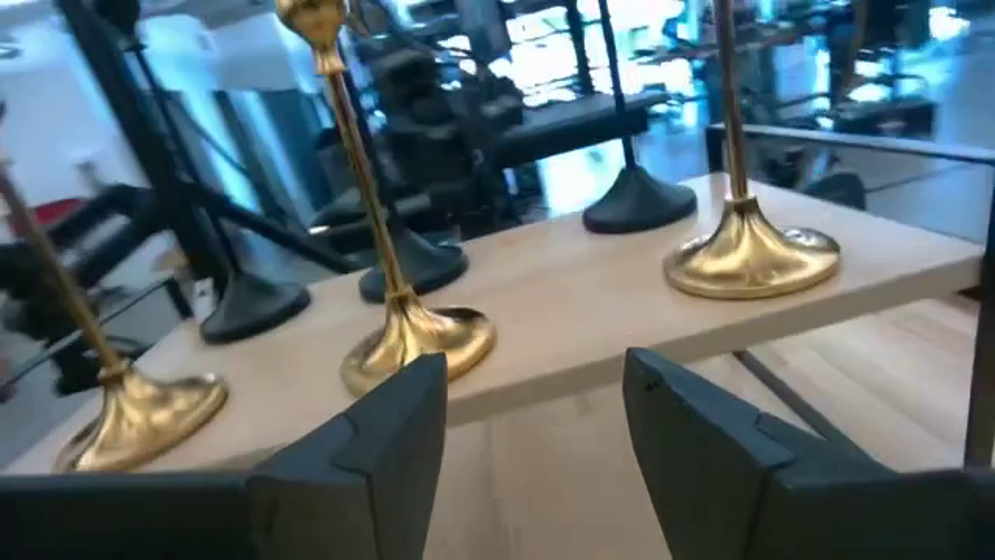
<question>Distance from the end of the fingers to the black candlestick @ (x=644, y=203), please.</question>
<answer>About 0.218m.</answer>
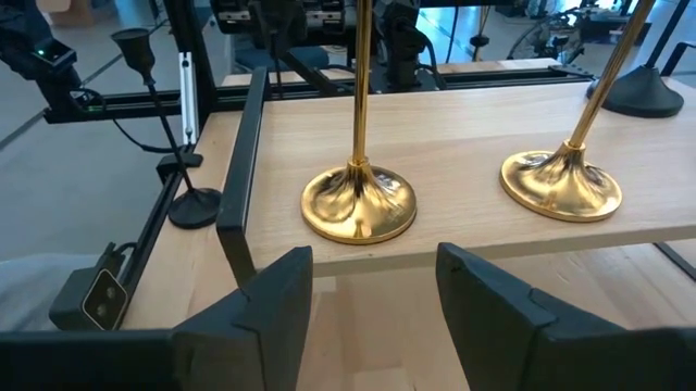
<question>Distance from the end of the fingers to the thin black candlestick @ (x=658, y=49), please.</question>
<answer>About 0.381m.</answer>
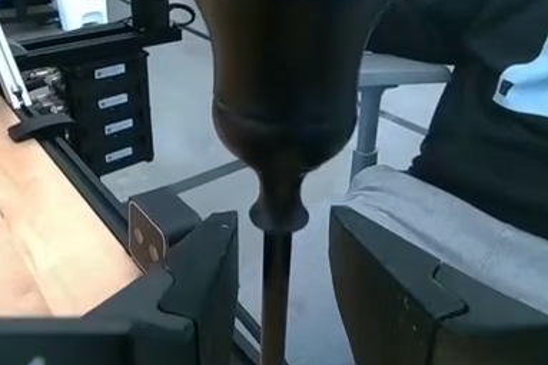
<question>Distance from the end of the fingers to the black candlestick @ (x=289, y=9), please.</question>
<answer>About 0.064m.</answer>
